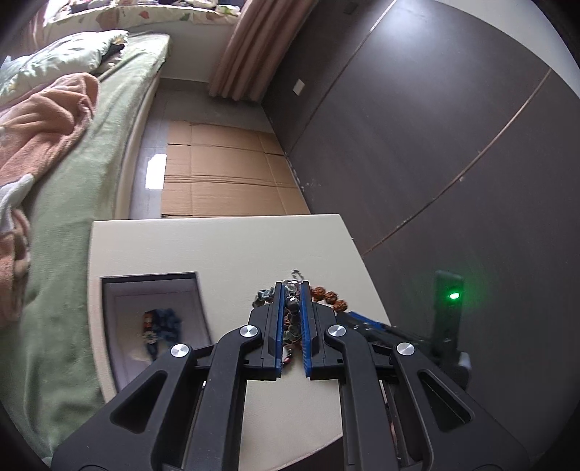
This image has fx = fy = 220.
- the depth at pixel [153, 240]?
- Pixel [153, 240] is at a depth of 0.257 m.
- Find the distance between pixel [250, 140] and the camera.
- The z-distance from the camera to pixel [250, 140] is 1.260 m.
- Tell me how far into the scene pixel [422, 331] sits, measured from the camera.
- The camera sees pixel [422, 331] at a depth of 0.610 m.
